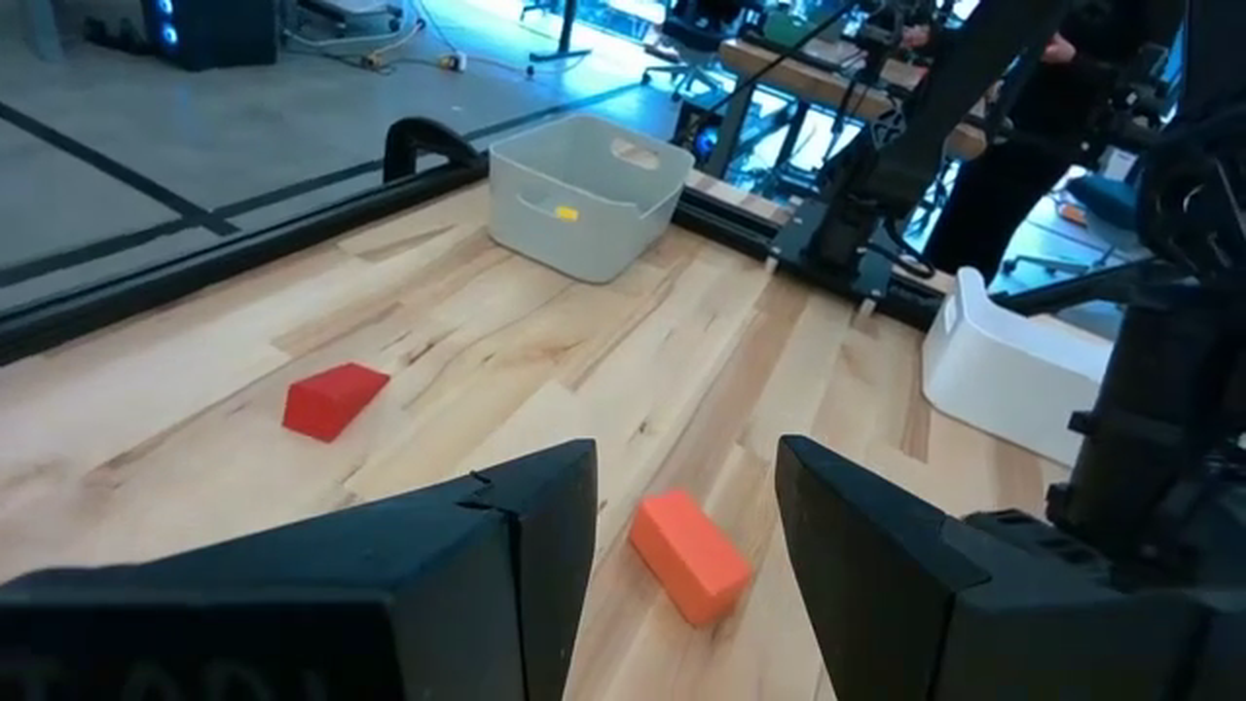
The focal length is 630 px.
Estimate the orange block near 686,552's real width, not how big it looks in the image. I'd say 4.2 cm.
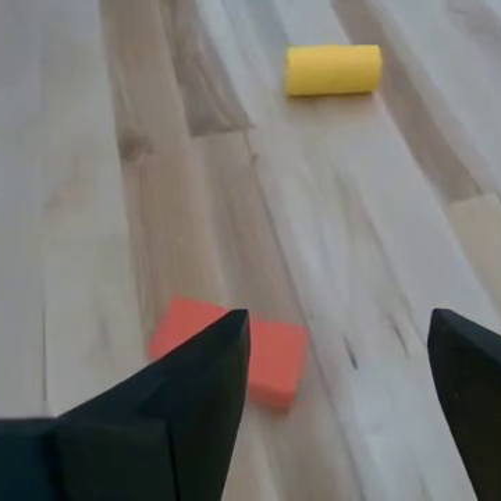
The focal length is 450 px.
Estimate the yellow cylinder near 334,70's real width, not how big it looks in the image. I'd say 3.0 cm.
